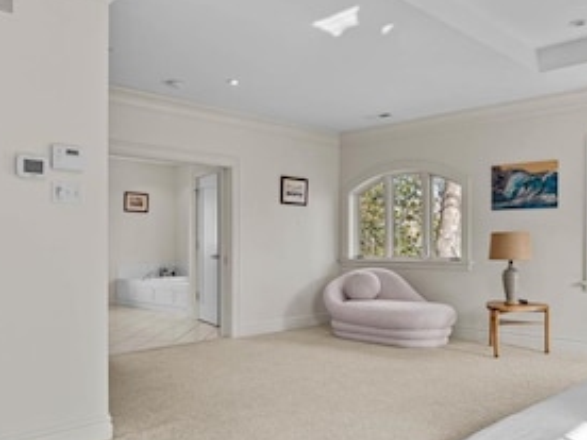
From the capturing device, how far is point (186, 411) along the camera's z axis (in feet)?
11.9

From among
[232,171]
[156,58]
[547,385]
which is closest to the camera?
[547,385]

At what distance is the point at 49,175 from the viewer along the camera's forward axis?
3.00m

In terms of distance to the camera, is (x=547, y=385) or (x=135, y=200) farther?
(x=135, y=200)

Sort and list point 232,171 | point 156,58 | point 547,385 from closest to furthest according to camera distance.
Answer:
point 547,385 < point 156,58 < point 232,171

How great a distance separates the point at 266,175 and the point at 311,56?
8.28ft

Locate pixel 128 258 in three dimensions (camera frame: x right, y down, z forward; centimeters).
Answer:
(-273, 69, 1003)

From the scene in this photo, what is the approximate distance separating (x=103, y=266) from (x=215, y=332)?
389 cm

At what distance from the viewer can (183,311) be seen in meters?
8.72

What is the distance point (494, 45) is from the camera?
437 cm

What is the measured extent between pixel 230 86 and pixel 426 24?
2203 millimetres

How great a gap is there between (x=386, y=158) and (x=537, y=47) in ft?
8.70

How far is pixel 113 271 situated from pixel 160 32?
6.27 m

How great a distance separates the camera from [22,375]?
2.86 m

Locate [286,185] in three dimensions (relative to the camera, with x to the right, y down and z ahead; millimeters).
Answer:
(-58, -391, 7211)

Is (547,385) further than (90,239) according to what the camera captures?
Yes

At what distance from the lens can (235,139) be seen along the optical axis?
6739 mm

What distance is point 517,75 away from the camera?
498cm

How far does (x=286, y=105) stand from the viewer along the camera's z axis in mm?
6282

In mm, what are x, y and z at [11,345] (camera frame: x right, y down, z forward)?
(-1326, 610, 2835)

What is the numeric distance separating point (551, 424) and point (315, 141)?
19.6 feet

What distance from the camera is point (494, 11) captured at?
13.4ft
